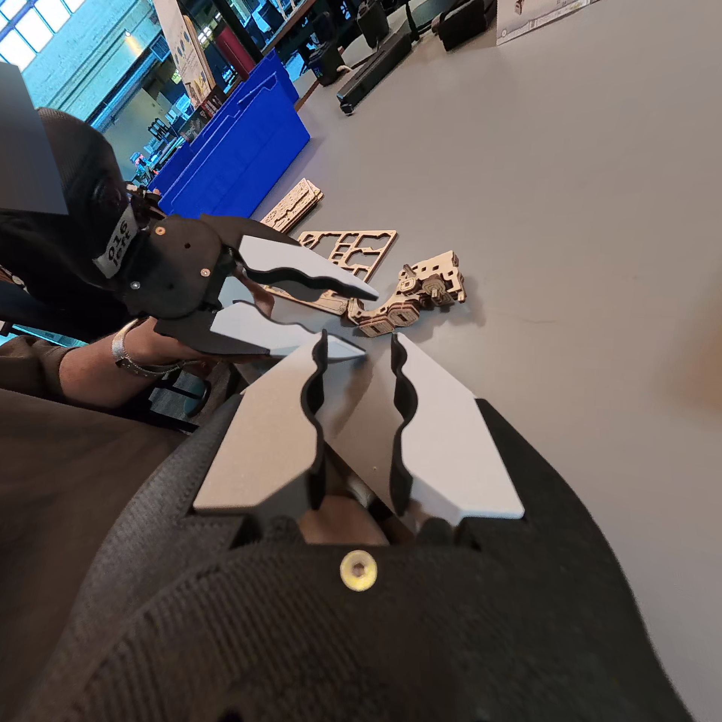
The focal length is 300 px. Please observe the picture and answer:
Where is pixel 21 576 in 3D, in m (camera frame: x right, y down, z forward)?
(-0.189, 0.121, 0.169)

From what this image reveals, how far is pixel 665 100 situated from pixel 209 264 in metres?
0.29

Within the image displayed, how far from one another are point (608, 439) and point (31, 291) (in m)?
1.27

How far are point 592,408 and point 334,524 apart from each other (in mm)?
142

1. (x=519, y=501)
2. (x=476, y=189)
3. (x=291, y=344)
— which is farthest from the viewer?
(x=476, y=189)

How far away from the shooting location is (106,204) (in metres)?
0.14

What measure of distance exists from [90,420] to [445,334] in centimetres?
32.3

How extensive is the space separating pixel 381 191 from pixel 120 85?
655.3 cm

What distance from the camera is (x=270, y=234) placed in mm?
212

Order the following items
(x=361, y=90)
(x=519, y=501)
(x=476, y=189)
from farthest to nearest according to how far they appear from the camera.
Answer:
(x=361, y=90)
(x=476, y=189)
(x=519, y=501)

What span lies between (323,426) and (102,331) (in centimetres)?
110.1

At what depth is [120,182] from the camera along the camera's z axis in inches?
5.91

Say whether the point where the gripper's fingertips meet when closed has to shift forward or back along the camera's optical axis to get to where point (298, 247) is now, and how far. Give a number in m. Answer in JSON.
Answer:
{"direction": "forward", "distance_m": 0.059}

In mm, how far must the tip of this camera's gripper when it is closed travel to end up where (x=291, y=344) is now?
64

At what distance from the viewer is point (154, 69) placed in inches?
174.61

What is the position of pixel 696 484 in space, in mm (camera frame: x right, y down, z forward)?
(111, 41, 101)

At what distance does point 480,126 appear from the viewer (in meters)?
0.27

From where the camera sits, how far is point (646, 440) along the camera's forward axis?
11.3 cm

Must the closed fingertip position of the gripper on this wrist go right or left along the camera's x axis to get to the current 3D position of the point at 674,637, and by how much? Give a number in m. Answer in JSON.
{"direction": "right", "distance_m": 0.093}

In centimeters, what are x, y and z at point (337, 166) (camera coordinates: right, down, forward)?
(-3.2, -27.2, 42.4)

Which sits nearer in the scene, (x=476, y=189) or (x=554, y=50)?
(x=476, y=189)

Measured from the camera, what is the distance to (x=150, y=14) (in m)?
4.21

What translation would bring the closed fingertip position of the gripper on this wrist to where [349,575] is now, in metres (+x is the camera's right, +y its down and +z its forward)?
(-0.002, 0.050, -0.102)

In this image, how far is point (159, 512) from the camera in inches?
2.43

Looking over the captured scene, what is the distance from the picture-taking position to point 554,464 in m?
0.13

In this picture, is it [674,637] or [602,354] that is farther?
[602,354]
